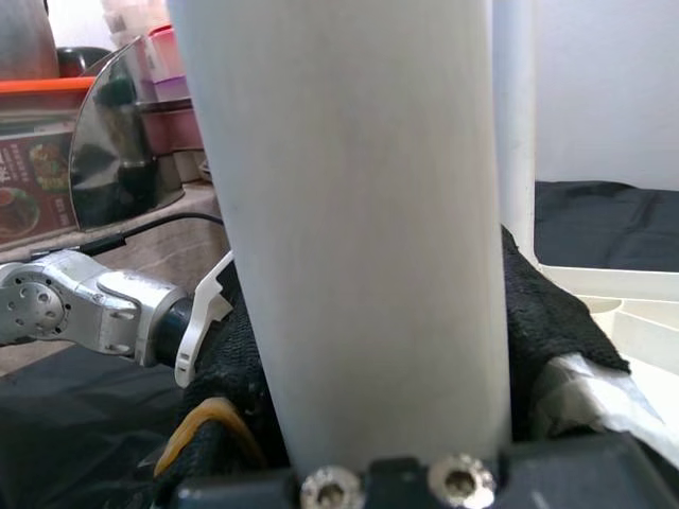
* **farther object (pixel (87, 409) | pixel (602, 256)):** pixel (602, 256)
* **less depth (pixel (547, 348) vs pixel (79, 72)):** pixel (547, 348)
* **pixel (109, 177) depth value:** 665 millimeters
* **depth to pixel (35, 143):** 579 millimeters
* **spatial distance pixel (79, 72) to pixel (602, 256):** 834 millimeters
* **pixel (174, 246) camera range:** 687 millimeters
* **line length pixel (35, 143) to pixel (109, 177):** 107 millimeters
